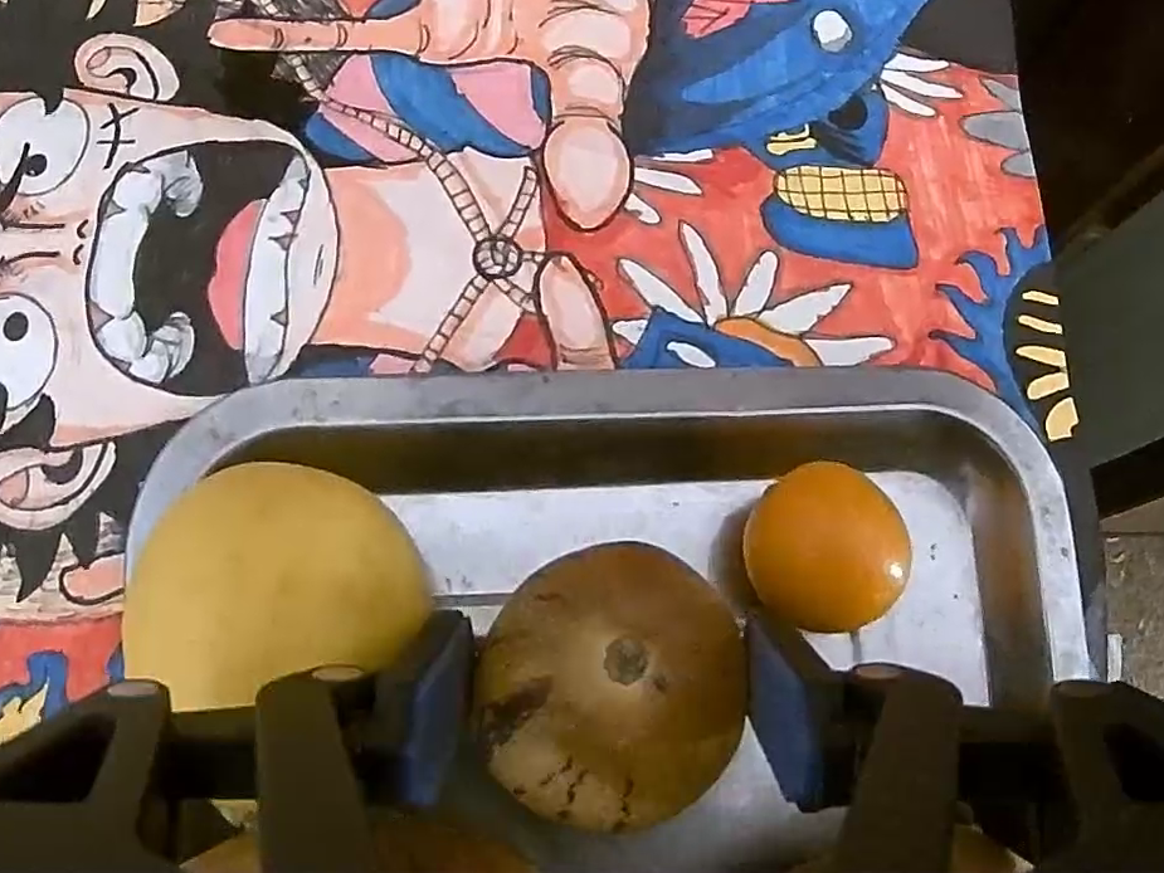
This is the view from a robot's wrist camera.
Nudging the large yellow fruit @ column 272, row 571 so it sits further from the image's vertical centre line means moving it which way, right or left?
left

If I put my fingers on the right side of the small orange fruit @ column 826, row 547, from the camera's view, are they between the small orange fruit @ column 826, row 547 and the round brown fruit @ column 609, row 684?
no

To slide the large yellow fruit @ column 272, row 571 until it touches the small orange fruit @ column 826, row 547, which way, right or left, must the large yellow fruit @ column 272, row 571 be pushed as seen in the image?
right

